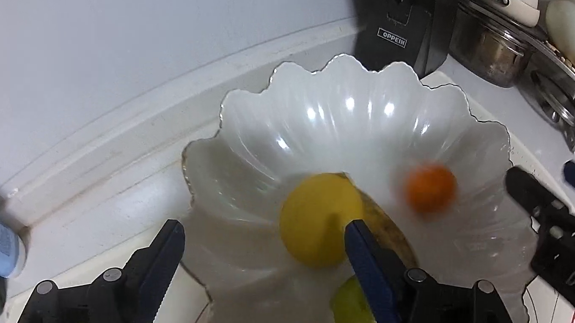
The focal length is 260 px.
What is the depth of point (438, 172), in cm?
18.7
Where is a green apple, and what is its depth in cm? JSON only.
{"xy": [353, 317], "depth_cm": 11.8}
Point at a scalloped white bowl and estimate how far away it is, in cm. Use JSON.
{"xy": [369, 126], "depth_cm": 24.0}
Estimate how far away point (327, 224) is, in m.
0.144
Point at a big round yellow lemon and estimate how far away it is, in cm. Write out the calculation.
Position in the image: (317, 212)
Endpoints: (299, 261), (338, 174)
Size in pixels = √((338 − 299)² + (261 − 174)²) = 95 px
Actual size ≈ 5.9 cm
Depth = focal length × actual size / size in pixels = 260 × 5.9 / 95 = 16.1 cm
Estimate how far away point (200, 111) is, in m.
0.276
